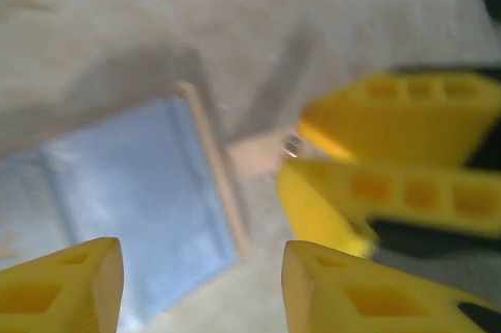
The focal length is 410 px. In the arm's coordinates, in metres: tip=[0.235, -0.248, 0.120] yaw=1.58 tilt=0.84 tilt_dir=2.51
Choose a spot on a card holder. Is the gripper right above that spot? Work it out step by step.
Card holder: at (134, 202)
Spot straight below the gripper: (67, 222)
Gap right in the image ≈ 0.030 m
Gap up in the image ≈ 0.009 m
Image right, in the arm's axes = (cos(yaw), sin(yaw)) = (cos(1.58), sin(1.58)) = (-0.009, 1.000)
Image up, in the arm's axes = (-sin(yaw), cos(yaw)) = (-1.000, -0.009)
Move = gap right × image right + gap up × image up = 0.030 × (-0.009, 1.000) + 0.009 × (-1.000, -0.009) = (-0.009, 0.030) m
Goal = tip + move = (0.235, -0.248) + (-0.009, 0.030) = (0.226, -0.218) m
Distance to move = √((-0.009)² + 0.030²) = 0.031 m
Lined up (within 0.02 m)? 0.031 ≥ 0.02, so no
